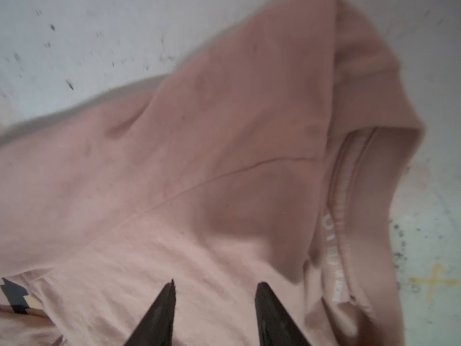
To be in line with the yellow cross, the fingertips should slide 5.4 in to the right.
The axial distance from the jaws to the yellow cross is 0.8 in.
